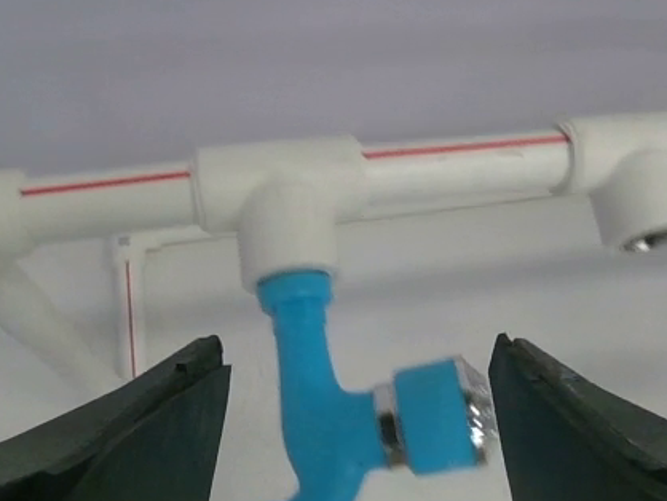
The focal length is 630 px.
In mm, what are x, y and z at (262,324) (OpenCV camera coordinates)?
(-70, 74, 626)

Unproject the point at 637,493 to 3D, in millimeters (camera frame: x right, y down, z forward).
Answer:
(37, 30, 73)

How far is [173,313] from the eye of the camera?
628 mm

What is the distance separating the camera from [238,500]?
553 mm

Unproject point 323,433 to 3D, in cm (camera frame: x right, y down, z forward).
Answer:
(-0.3, 5.8, 19.6)

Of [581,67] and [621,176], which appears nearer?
[621,176]

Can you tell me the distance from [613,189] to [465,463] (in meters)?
0.12

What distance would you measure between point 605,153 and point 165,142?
503mm

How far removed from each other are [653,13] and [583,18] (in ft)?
0.21

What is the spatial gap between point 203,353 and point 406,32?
0.47 metres

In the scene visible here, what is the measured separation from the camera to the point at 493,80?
1.991 ft

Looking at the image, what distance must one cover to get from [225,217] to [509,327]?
1.557 ft

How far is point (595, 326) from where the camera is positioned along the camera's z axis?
25.07 inches

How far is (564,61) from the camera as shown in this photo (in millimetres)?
588

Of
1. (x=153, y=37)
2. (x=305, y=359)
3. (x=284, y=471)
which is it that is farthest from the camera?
(x=284, y=471)

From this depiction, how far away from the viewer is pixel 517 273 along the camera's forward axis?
0.66 meters

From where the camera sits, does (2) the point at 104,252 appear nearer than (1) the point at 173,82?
No

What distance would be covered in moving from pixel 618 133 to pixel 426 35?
0.34 meters

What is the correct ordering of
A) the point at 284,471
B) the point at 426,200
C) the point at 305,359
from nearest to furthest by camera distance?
the point at 305,359 < the point at 426,200 < the point at 284,471

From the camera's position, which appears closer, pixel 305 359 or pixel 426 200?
pixel 305 359

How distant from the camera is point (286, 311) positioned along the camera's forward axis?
21.2 cm

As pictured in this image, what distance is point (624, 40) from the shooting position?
0.57m

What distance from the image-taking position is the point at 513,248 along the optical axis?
2.213ft
